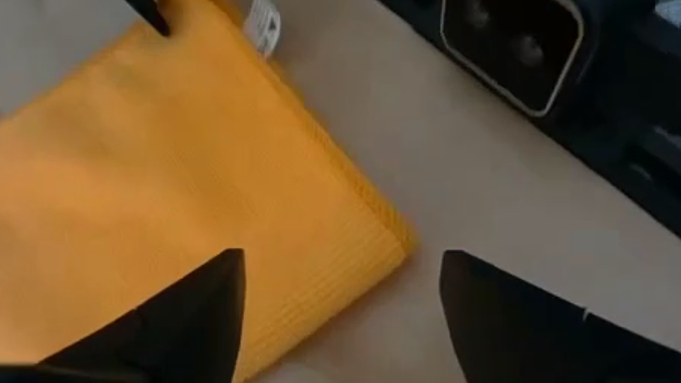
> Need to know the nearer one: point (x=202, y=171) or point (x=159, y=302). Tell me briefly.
Closer: point (x=159, y=302)
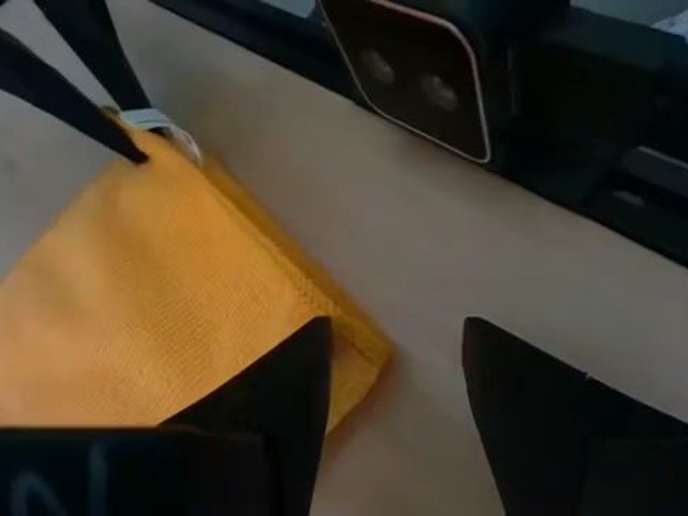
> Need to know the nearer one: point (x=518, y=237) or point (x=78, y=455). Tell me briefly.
Closer: point (x=78, y=455)
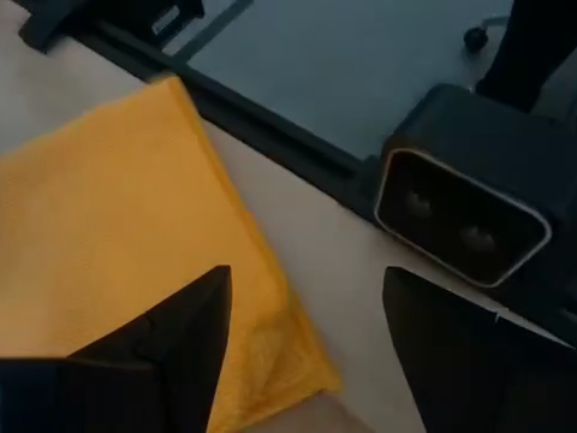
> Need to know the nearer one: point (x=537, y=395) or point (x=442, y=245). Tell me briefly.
Closer: point (x=537, y=395)
